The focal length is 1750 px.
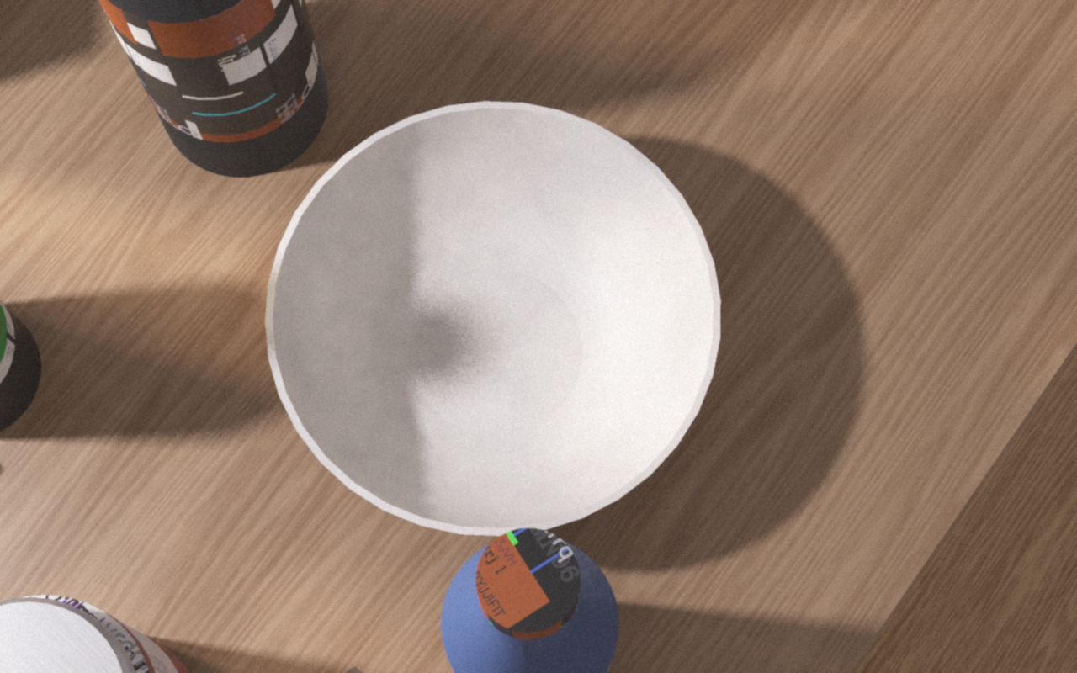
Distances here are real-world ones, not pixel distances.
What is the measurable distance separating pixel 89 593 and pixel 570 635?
0.881ft

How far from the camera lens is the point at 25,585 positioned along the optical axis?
72.9 cm

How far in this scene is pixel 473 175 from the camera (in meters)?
0.75

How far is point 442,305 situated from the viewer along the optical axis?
2.494 feet

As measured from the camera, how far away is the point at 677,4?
2.646 ft

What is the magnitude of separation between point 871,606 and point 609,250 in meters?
0.19

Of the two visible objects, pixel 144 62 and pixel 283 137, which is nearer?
pixel 144 62

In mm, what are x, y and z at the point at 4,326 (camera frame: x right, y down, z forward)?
(-215, -4, 705)

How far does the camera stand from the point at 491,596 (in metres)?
0.50

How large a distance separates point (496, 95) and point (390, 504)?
0.698 feet

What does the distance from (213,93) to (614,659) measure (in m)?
0.28

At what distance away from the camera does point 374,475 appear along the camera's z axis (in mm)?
706

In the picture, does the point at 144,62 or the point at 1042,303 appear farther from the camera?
the point at 1042,303

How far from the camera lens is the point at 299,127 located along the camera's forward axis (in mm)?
763

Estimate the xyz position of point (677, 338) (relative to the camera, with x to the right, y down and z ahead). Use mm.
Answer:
(58, 1, 726)

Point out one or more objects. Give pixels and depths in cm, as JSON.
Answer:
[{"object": "bowl", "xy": [492, 318], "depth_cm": 75.9}]

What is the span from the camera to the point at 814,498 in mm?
740
